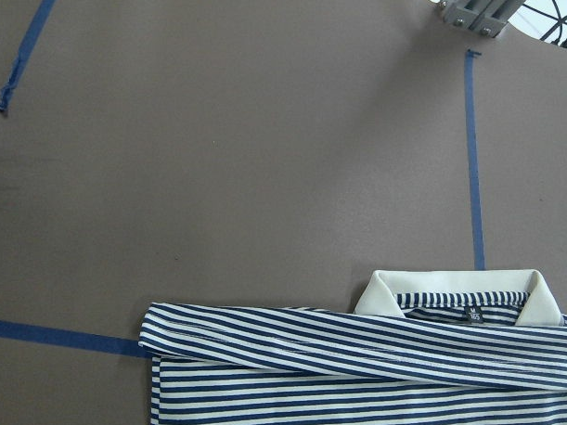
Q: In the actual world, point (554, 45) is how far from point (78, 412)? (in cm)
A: Close to 60.0 centimeters.
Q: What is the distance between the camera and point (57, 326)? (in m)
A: Roughly 0.279 meters.
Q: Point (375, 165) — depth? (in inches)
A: 15.1 inches or so.
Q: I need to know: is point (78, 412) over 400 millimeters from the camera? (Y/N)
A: N
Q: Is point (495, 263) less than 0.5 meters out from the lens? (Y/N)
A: Y
